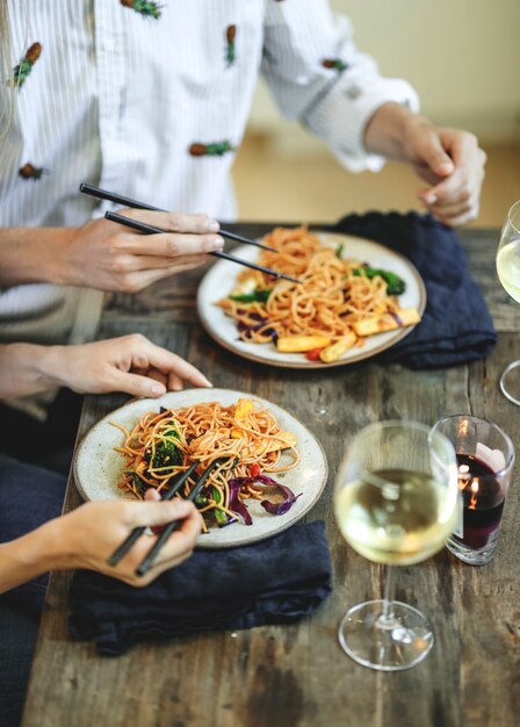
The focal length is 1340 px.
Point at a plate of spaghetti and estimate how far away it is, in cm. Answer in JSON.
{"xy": [208, 436], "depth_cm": 130.1}
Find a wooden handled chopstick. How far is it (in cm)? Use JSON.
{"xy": [144, 206], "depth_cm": 143.1}
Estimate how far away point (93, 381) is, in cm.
142.0
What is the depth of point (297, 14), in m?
1.74
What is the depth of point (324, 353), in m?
1.45
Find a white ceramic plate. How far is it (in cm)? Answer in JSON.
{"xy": [264, 526], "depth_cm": 123.7}
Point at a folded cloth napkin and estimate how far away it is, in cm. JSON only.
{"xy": [208, 592], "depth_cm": 118.6}
